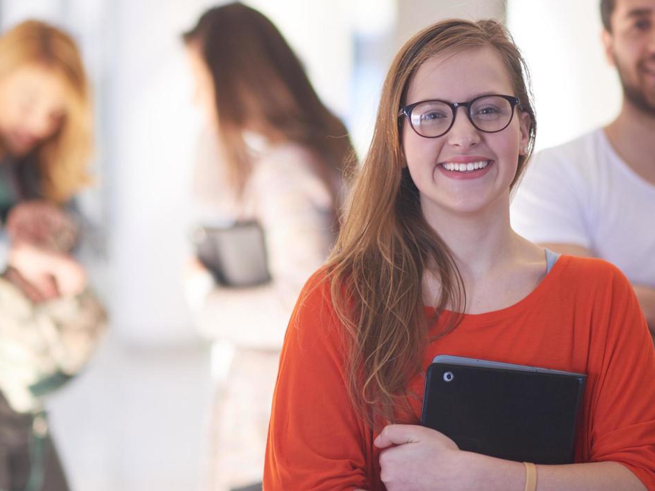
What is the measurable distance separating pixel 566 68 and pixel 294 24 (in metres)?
7.69

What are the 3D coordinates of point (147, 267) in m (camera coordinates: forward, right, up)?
(7.84, -1.46, -0.17)

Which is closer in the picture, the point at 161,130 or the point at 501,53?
the point at 501,53

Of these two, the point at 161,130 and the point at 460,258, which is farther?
the point at 161,130

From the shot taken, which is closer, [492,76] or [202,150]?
[492,76]

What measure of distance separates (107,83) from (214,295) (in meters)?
9.25

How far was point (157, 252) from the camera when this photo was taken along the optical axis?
7846 millimetres

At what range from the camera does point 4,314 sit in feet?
8.63

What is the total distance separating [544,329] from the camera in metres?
1.32

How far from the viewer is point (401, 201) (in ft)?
4.76

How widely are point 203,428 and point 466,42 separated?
4696 millimetres

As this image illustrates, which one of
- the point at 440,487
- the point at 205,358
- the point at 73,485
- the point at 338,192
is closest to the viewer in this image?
the point at 440,487

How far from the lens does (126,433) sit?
5667mm

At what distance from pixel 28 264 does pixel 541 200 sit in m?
1.51

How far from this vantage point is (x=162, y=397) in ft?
21.4

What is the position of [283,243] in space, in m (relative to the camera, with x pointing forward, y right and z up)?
(2.19, -0.10, 0.00)

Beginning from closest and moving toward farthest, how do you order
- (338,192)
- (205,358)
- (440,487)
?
(440,487), (338,192), (205,358)

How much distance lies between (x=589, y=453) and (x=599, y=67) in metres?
2.45

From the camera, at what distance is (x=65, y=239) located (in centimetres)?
275

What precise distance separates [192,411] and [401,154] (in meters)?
4.99

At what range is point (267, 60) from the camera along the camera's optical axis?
227 cm

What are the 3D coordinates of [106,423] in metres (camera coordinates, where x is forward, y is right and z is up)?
(5.92, -1.34, -1.09)

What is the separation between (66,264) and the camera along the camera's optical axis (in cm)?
270
